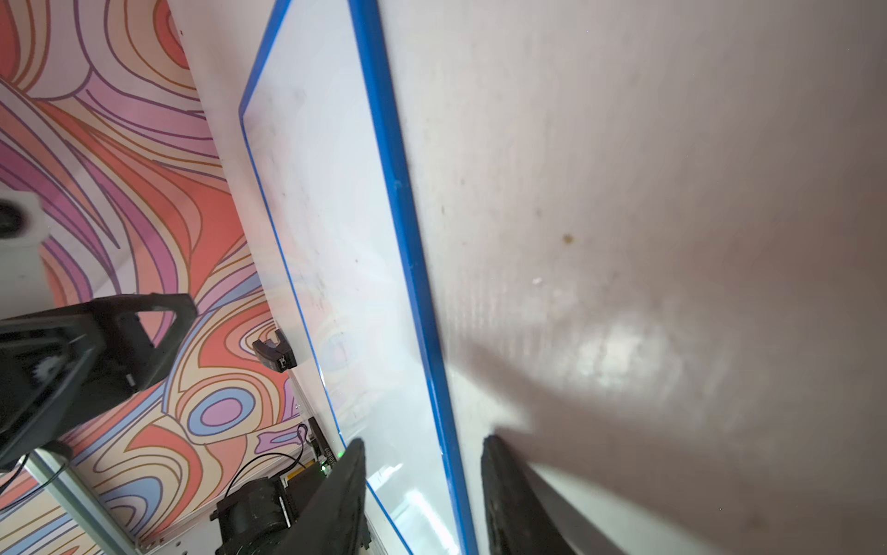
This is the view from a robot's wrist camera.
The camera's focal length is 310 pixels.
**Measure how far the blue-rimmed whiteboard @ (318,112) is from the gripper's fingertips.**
4.6 inches

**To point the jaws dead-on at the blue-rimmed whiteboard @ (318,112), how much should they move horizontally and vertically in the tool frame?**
left: 1.6 inches, up: 3.4 inches

